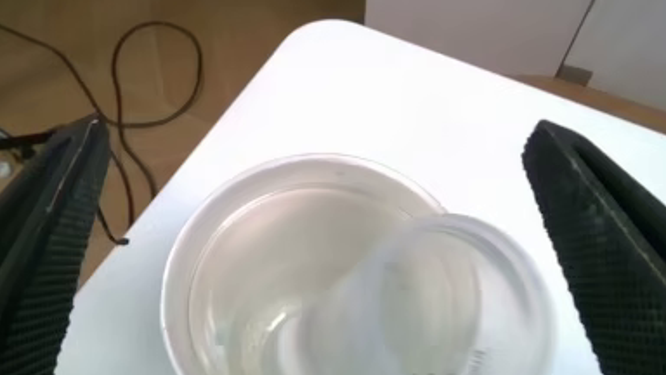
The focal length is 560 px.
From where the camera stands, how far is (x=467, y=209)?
0.247 metres

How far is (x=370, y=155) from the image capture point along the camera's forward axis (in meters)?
0.263

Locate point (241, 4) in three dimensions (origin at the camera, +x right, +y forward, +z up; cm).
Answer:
(-23.5, 140.9, 47.3)

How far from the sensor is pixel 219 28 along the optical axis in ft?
4.489

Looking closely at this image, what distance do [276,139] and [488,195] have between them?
9.8 cm

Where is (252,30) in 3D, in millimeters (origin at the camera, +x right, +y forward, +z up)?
(-201, 1361, 390)

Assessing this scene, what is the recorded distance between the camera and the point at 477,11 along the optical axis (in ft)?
3.553

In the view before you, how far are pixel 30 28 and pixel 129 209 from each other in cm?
65.7

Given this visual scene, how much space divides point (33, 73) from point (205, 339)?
55.62 inches

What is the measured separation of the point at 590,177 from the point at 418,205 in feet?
0.163

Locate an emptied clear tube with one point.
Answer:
(444, 318)

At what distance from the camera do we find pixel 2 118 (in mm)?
1241

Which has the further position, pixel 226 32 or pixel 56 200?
pixel 226 32

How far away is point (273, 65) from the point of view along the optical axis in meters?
0.292

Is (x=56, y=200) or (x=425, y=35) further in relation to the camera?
(x=425, y=35)

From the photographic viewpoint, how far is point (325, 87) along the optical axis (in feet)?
0.932

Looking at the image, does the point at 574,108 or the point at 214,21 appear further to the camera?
the point at 214,21

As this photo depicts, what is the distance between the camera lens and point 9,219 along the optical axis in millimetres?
83
